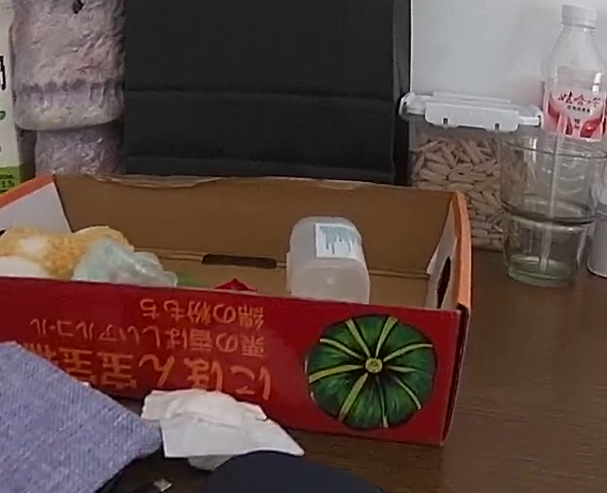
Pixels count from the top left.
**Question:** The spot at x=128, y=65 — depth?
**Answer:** Roughly 64.3 centimeters.

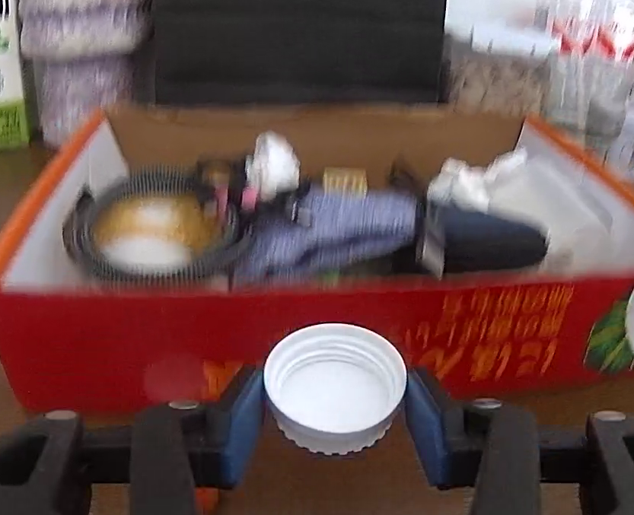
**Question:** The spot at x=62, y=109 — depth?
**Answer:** Roughly 49.2 centimeters.

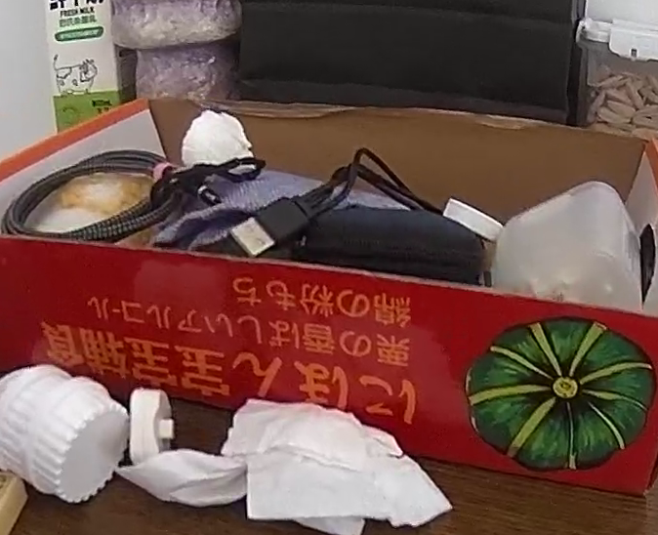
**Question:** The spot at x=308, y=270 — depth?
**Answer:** Roughly 22.3 centimeters.

